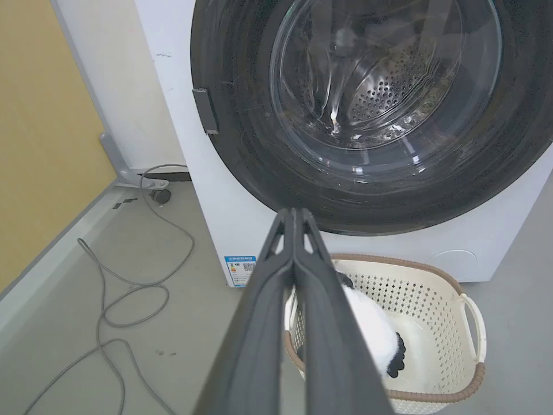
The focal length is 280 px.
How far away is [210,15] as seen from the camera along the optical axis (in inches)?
12.46

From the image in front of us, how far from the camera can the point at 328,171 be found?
0.463 meters

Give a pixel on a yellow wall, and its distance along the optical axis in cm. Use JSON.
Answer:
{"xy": [2, 143], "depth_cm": 70.7}

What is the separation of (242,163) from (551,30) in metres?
0.416

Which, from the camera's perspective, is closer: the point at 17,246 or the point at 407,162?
the point at 407,162

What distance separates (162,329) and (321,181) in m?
0.517

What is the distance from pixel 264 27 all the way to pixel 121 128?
90.4 cm

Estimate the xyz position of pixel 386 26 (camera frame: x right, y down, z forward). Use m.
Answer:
(0.144, -0.238, 0.348)

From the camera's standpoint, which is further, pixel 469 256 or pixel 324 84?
pixel 469 256

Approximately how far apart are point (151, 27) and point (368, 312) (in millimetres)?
528

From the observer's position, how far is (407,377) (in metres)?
0.506

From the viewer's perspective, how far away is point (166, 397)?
55.8 centimetres

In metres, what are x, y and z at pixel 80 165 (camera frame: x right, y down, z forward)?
(-0.626, -0.136, 0.940)

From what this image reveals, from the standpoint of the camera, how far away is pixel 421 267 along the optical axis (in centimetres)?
52.2

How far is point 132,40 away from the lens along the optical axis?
0.859m

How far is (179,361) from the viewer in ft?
2.001

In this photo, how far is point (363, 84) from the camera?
1.329ft
